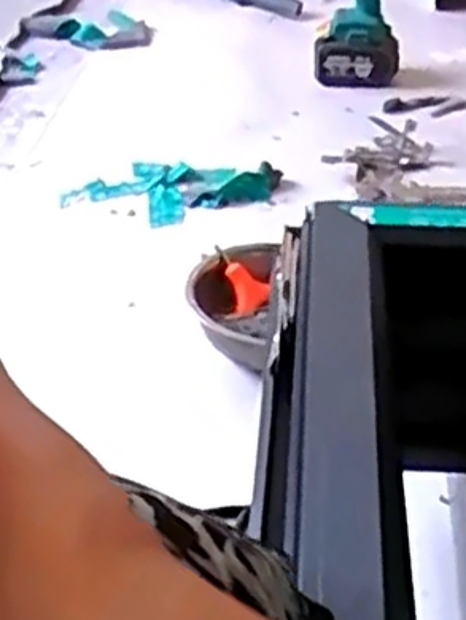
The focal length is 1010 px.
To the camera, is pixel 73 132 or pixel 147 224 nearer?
pixel 147 224

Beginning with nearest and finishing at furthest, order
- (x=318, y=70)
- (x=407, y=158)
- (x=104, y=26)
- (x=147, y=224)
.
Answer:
(x=147, y=224) < (x=407, y=158) < (x=318, y=70) < (x=104, y=26)

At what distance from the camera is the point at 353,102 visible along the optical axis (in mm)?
1419

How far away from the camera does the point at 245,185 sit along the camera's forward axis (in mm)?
1230

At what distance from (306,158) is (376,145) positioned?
125 millimetres

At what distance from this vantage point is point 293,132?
136.7 cm

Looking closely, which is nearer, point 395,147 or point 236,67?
point 395,147

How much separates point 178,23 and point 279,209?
65.5 centimetres

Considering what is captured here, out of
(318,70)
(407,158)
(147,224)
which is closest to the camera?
(147,224)

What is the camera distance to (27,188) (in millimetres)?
1314

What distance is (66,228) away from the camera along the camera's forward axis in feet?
4.08

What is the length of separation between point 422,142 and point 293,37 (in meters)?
0.45

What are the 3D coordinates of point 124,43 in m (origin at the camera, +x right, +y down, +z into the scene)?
(-0.170, -0.423, 1.614)

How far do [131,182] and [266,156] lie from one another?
17.4cm

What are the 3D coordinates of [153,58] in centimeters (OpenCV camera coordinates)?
(-12.6, -40.2, 162.1)

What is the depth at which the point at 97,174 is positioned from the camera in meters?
1.29

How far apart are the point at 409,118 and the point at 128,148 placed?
1.243 ft

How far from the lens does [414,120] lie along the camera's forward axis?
4.351 feet

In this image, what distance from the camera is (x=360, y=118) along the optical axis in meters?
1.39

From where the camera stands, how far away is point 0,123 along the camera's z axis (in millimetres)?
1429

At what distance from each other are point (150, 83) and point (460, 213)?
1.00 metres

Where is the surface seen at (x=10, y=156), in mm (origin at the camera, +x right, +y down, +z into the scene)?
(-294, -204, 1361)

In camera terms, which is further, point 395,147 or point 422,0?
point 422,0
